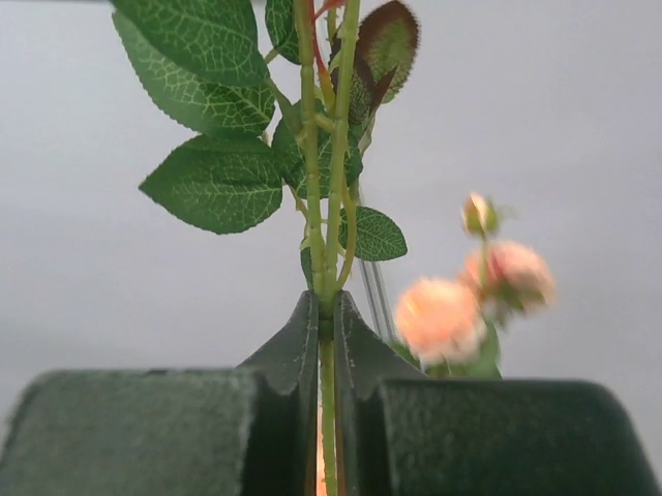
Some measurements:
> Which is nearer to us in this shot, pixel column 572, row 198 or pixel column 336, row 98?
pixel column 336, row 98
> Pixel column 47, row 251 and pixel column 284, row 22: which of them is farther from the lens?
pixel column 47, row 251
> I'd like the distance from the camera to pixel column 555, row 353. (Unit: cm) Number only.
56.7
